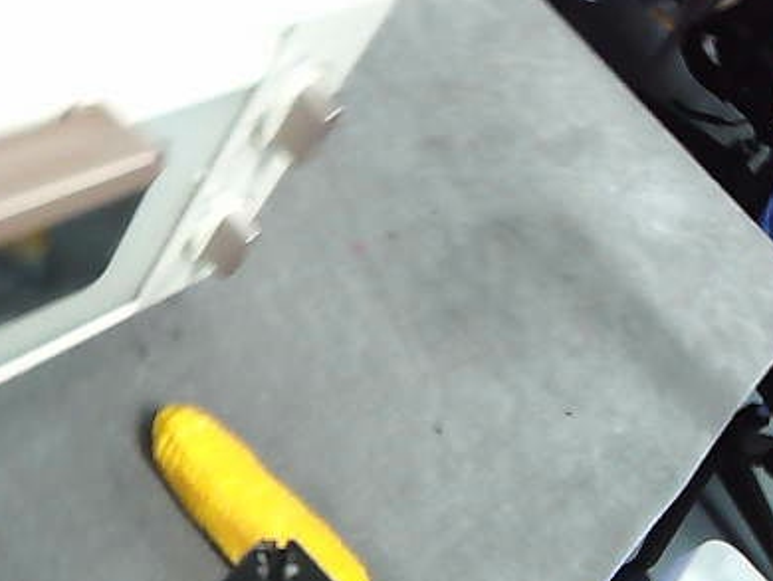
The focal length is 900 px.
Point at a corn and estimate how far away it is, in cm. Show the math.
Location: (242, 506)
Endpoints: (221, 553), (284, 487)
Span in pixels = √((284 − 221)² + (553 − 487)²) = 91 px
Actual span ≈ 4.2 cm
Depth = focal length × actual span / span in pixels = 900 × 4.2 / 91 = 41.5 cm
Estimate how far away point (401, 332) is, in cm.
56.1
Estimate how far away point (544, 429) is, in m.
0.572
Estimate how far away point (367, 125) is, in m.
0.658
